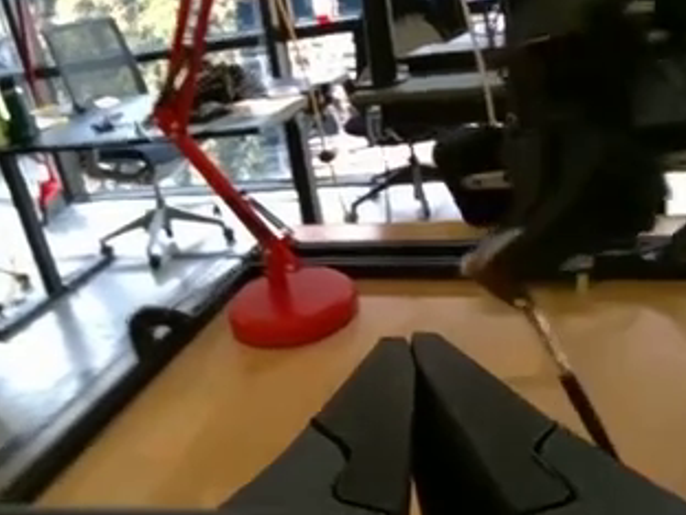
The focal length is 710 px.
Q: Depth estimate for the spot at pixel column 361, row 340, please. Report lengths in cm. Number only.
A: 74.0
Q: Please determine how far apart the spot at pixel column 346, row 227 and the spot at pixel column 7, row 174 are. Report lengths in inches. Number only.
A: 102.2
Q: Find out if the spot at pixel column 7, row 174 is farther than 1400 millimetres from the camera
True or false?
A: true
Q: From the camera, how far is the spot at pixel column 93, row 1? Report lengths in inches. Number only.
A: 154.7
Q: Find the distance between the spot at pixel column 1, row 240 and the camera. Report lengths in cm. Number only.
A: 391.1
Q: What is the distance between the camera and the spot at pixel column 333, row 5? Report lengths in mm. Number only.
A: 3491
